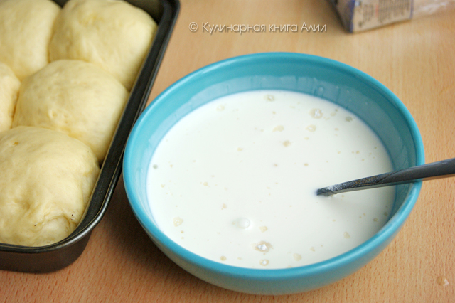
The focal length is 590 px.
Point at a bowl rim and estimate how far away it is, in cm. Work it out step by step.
Location: (285, 272)
Endpoints: (125, 180), (419, 182)
Apparent size = √((419 - 125)² + (182 - 180)²) = 294 px
Real size ≈ 13.7 cm
Distance from the camera = focal length × real size / apparent size = 590 × 13.7 / 294 = 27.5 cm
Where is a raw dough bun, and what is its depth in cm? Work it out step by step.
Location: (72, 102)
Endpoints: (20, 89), (121, 114)
Apparent size = √((121 - 20)² + (114 - 89)²) = 104 px
Real size ≈ 6.5 cm
Distance from the camera = focal length × real size / apparent size = 590 × 6.5 / 104 = 36.9 cm
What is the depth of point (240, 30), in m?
0.452
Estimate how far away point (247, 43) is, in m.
0.441
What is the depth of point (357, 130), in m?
0.343
